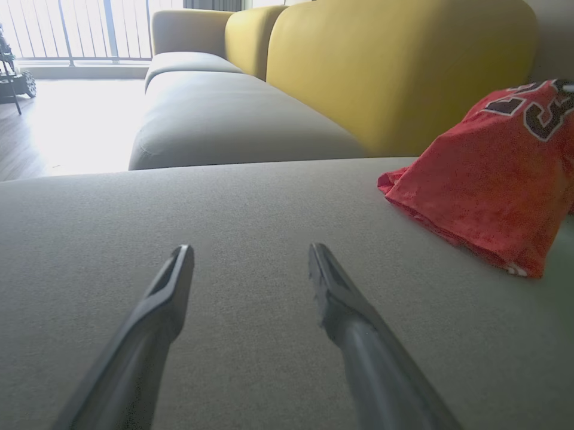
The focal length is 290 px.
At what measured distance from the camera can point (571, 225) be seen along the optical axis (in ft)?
1.298

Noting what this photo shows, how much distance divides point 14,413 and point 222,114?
72.0 cm

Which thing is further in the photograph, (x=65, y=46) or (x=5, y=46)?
(x=65, y=46)

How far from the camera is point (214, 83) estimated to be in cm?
113.4

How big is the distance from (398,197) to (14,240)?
0.413 meters

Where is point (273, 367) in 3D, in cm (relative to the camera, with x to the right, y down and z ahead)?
(-0.9, 10.0, 18.7)

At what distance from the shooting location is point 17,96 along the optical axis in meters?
2.125

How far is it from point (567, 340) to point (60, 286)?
40.8 cm

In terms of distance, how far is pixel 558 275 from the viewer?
1.010 feet

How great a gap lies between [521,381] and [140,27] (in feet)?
13.672

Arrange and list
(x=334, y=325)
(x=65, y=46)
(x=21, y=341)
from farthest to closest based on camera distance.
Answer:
1. (x=65, y=46)
2. (x=21, y=341)
3. (x=334, y=325)

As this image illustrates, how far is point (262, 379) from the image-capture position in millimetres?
180

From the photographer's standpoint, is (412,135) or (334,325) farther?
(412,135)

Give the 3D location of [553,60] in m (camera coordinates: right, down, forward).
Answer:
(0.566, -0.330, 0.673)

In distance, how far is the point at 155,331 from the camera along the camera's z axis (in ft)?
0.223

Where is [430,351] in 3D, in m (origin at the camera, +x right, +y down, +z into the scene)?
(0.102, 0.098, 0.216)

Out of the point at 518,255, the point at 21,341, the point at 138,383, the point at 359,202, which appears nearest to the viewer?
the point at 138,383

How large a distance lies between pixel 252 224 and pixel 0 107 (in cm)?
274.7

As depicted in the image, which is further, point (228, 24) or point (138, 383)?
point (228, 24)

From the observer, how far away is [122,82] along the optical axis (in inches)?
117.90

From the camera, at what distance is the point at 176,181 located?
15.15 inches

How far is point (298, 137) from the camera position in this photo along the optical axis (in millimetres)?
703

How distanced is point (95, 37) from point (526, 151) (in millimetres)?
4105
